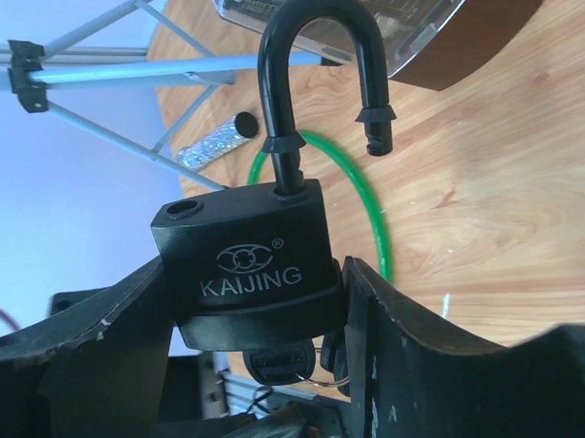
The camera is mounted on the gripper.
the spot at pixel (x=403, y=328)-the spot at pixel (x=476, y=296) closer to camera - the spot at pixel (x=403, y=328)
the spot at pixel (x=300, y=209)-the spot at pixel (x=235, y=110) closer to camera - the spot at pixel (x=300, y=209)
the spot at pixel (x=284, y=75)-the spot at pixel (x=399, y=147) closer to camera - the spot at pixel (x=284, y=75)
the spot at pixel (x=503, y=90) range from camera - 29.6cm
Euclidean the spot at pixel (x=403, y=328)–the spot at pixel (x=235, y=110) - 57.0cm
